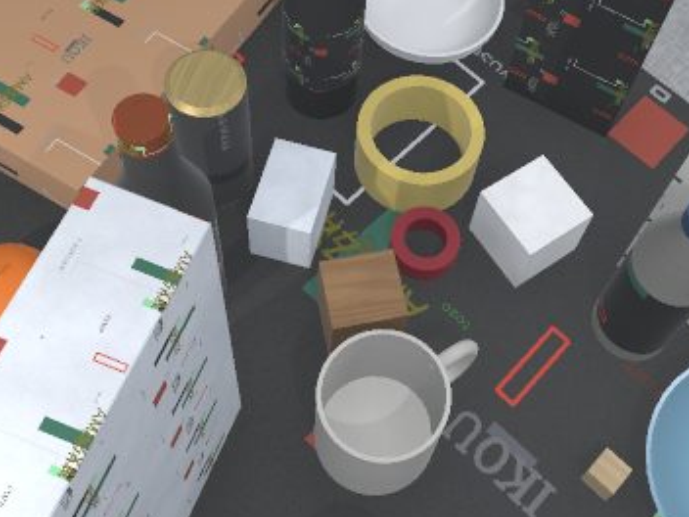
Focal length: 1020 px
Input: Estimate the distance between the camera and the bottle at pixel (664, 279). (in cm)
Output: The depth is 62.4 cm.
Input: Camera distance of the spot at (386, 220) in cm?
Output: Around 77.7 cm.
Input: distance between the box at pixel (77, 12) and the bottle at pixel (664, 279) in cm?
Output: Approximately 47.4 cm.
